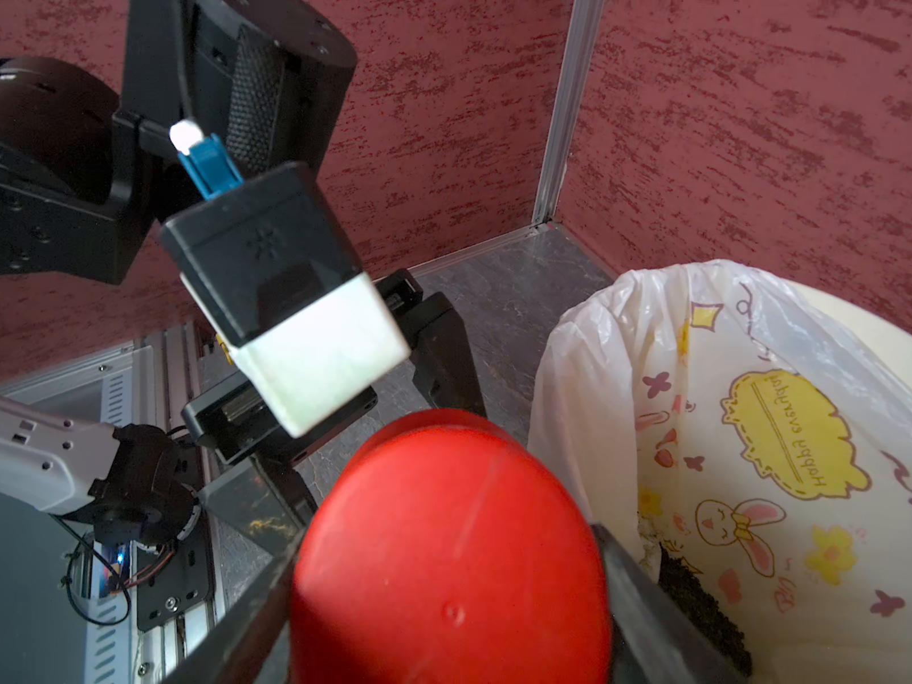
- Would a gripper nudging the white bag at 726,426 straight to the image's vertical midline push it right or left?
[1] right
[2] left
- 2
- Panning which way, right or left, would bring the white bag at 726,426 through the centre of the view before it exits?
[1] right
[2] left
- 1
